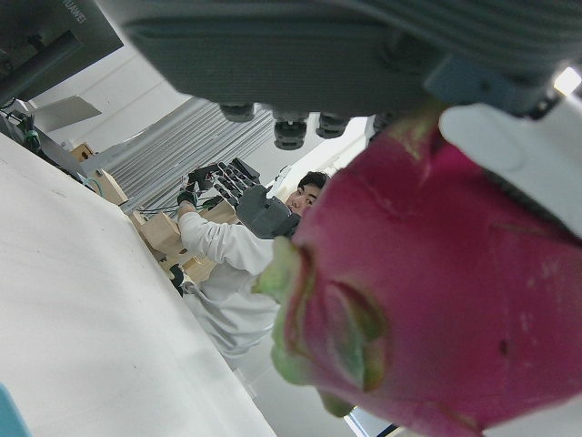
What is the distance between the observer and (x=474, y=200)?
8.7 cm

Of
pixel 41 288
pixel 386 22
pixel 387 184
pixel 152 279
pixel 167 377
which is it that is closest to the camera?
pixel 386 22

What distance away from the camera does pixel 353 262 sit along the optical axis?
9.5 cm

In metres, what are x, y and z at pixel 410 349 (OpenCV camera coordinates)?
(0.025, 0.028, 0.091)

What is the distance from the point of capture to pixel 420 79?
0.283 ft

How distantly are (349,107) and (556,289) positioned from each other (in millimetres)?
57

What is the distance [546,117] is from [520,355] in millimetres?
46

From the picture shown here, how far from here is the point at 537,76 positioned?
0.222ft

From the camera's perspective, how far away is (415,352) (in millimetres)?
90

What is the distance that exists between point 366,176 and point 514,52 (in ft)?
0.134

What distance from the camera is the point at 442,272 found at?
86 mm

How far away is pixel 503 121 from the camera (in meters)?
0.072

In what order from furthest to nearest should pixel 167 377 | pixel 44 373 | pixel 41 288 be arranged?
pixel 167 377 → pixel 41 288 → pixel 44 373

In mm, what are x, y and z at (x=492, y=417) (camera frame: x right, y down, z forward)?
(44, 44, 92)

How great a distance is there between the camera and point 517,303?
0.083 m

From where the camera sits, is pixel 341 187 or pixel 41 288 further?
pixel 41 288

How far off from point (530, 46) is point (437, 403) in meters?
0.074

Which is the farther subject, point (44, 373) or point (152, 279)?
point (152, 279)

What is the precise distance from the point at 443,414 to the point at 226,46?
92mm

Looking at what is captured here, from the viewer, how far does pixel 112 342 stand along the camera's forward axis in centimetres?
59.5

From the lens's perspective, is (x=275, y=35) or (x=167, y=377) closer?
(x=275, y=35)

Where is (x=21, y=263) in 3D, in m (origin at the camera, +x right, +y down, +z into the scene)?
(-0.342, 0.059, 0.530)
